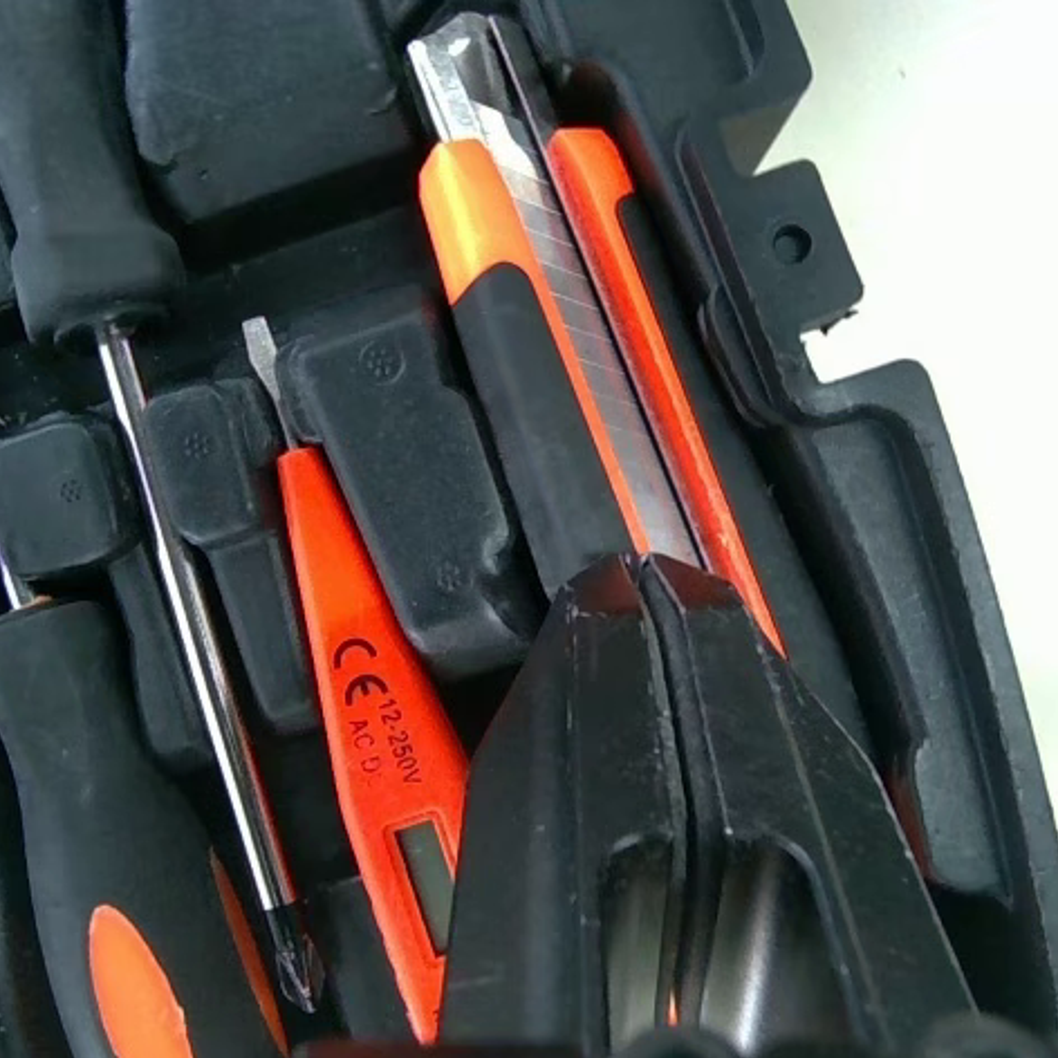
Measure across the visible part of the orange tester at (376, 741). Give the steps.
True span ~ 1.5 cm
Edges: (330, 750), (451, 727)
Apparent span = sqrt((451 - 330)**2 + (750 - 727)**2) = 123 px
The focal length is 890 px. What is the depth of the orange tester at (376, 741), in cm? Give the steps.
Depth = focal length * true span / apparent span = 890 * 1.5 / 123 = 10.9 cm
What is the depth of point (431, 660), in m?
0.110
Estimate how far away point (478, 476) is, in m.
0.107
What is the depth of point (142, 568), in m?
0.112
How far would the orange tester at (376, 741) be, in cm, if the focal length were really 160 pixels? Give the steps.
Depth = focal length * true span / apparent span = 160 * 1.5 / 123 = 2.0 cm
